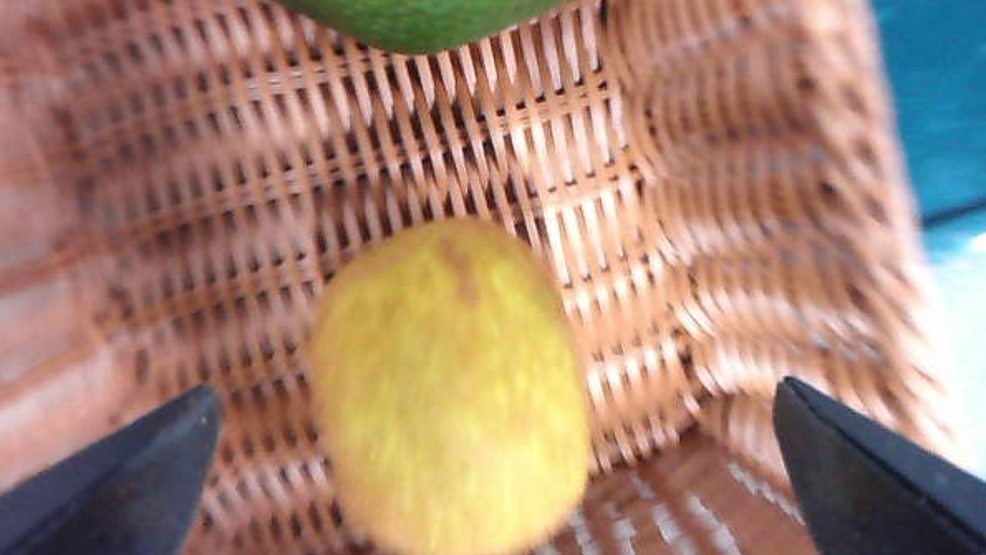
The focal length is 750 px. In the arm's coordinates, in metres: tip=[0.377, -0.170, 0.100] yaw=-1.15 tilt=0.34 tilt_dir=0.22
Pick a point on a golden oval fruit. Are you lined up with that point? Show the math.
Golden oval fruit: at (449, 395)
Where the gripper would land: (497, 374)
Error right in the picture: about -0.009 m
Error up in the picture: about -0.004 m
Picture right, in the arm's axes = (cos(yaw), sin(yaw)) = (cos(-1.15), sin(-1.15)) = (0.408, -0.913)
Picture up, in the arm's axes = (-sin(yaw), cos(yaw)) = (0.913, 0.408)
Move = error right * picture right + error up * picture up = -0.009 * (0.408, -0.913) + (-0.004) * (0.913, 0.408) = (-0.007, 0.007) m
Goal = tip + move = (0.377, -0.170) + (-0.007, 0.007) = (0.370, -0.163) m
Distance to move = sqrt((-0.007)^2 + 0.007^2) = 0.010 m
Lined up (within 0.02 m)? 0.010 < 0.02, so yes
